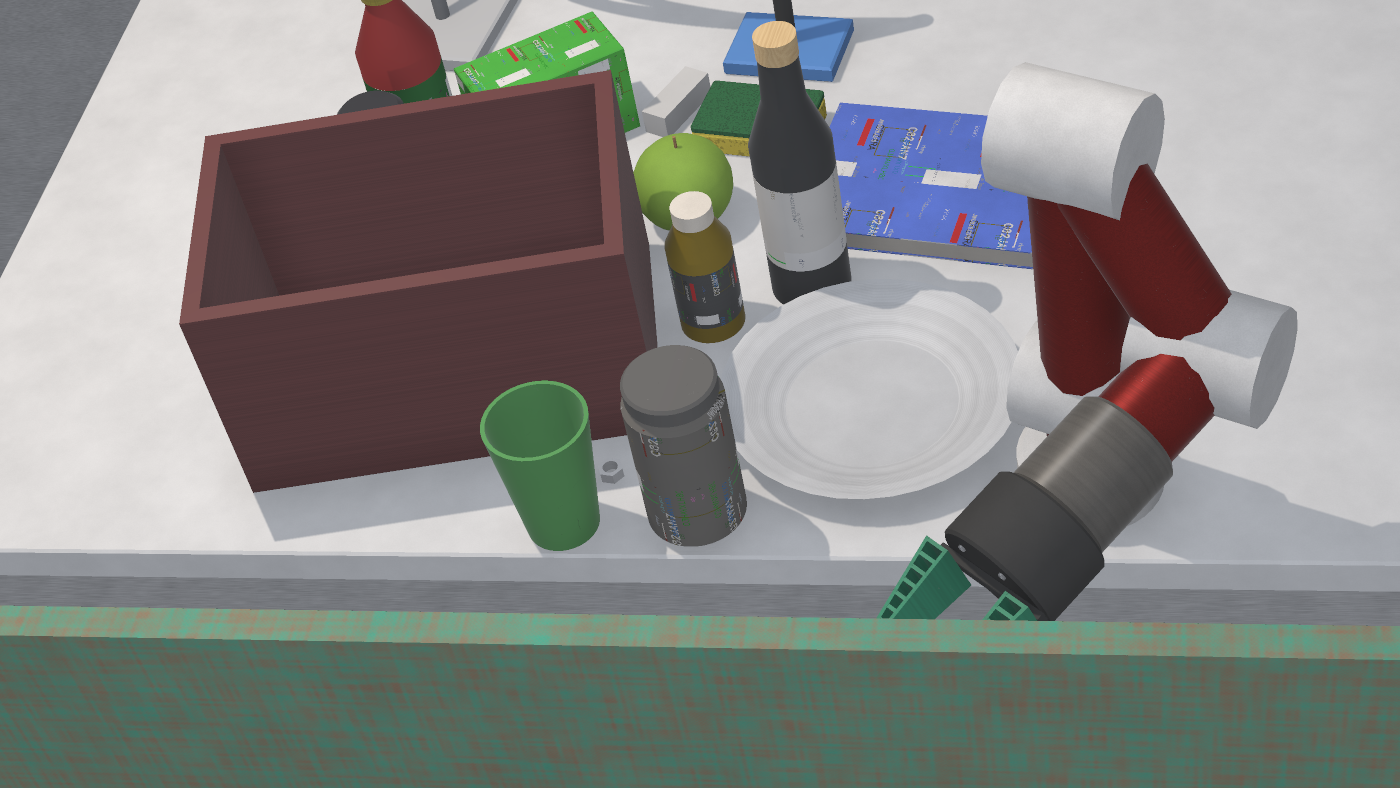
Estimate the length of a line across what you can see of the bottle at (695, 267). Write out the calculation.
Physical size ≈ 4.7 cm
Opposite edges: (670, 273), (735, 260)
Size in the image = √((735 - 670)² + (273 - 260)²) = 66 px
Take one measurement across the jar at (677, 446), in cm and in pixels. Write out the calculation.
Physical size ≈ 6.8 cm
Opposite edges: (633, 458), (733, 433)
Size in the image = √((733 - 633)² + (458 - 433)²) = 103 px
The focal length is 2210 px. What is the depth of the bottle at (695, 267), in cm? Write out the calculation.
Distance = focal length · physical size / size in the image = 2210 · 4.7 / 66 = 157.4 cm
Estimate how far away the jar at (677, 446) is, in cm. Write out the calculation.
Distance = focal length · physical size / size in the image = 2210 · 6.8 / 103 = 145.9 cm
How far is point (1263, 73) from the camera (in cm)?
174.8
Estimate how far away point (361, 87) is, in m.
1.911
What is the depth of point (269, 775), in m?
1.244
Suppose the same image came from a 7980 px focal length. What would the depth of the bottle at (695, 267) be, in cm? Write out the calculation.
Distance = focal length · physical size / size in the image = 7980 · 4.7 / 66 = 568.3 cm
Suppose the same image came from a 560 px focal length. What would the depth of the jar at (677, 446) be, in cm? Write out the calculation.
Distance = focal length · physical size / size in the image = 560 · 6.8 / 103 = 37.0 cm
